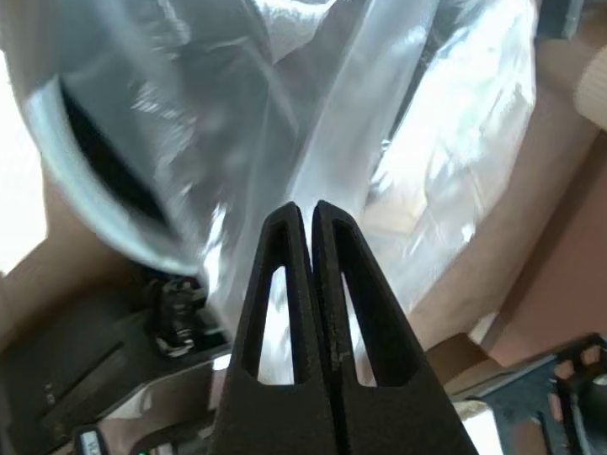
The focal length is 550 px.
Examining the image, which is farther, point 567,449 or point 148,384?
point 567,449

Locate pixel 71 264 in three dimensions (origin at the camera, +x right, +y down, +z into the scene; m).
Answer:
(-0.292, 0.046, 0.663)

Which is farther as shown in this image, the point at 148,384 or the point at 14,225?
the point at 14,225

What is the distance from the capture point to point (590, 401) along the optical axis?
57.7 centimetres

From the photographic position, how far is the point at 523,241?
1.345 metres

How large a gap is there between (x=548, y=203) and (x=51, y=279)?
1074 mm

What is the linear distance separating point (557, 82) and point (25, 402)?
905 millimetres

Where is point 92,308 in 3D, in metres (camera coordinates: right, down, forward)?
(-0.239, 0.091, 0.596)

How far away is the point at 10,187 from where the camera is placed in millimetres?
559

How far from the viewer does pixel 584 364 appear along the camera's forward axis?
2.038 ft

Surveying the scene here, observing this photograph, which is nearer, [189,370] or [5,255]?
[189,370]

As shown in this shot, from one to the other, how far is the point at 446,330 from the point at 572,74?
74.9cm

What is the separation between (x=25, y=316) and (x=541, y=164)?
3.271 feet

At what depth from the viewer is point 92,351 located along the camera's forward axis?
0.510 meters

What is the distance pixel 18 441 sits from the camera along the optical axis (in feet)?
1.671

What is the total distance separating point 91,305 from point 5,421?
5.92 inches

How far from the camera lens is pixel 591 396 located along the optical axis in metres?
0.580

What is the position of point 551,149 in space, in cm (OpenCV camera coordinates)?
(49.1, -15.5, 113.7)

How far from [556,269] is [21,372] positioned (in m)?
1.210

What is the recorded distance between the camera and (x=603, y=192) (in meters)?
1.224

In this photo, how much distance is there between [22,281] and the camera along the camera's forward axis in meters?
0.638
